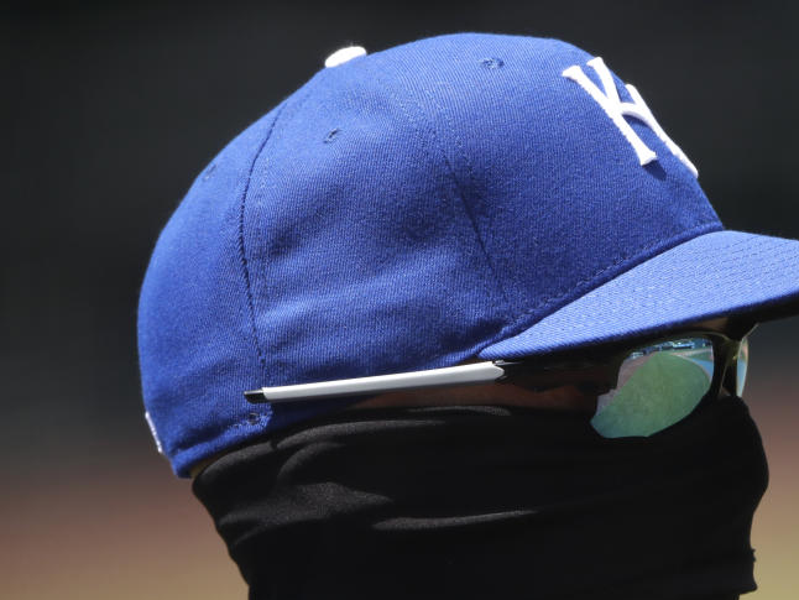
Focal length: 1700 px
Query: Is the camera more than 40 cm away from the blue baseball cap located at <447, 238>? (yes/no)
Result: yes
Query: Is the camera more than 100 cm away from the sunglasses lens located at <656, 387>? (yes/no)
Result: no
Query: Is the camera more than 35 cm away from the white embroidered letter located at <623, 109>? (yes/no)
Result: yes
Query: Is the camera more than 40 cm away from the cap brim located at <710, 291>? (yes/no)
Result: yes
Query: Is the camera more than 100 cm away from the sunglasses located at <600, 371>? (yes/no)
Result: no
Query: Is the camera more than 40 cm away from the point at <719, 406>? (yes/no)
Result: yes
